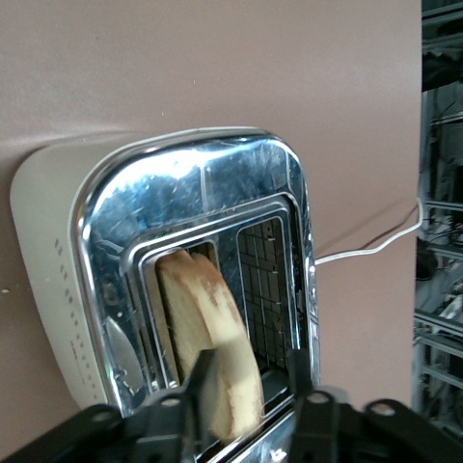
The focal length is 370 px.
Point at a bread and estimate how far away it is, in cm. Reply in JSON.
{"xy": [210, 338], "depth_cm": 18.8}
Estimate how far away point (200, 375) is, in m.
0.136
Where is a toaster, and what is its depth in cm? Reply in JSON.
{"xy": [181, 201], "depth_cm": 18.3}
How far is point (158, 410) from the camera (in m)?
0.112
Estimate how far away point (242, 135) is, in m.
0.206
